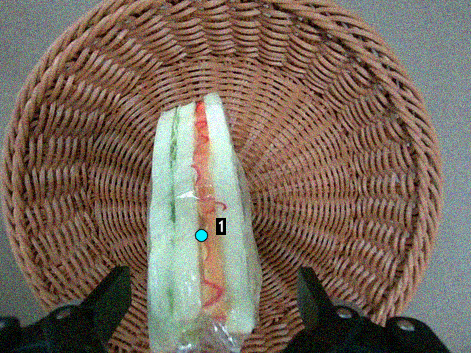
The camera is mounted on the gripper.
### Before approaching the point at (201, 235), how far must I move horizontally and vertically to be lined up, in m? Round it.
0.01 m left, 0.03 m up

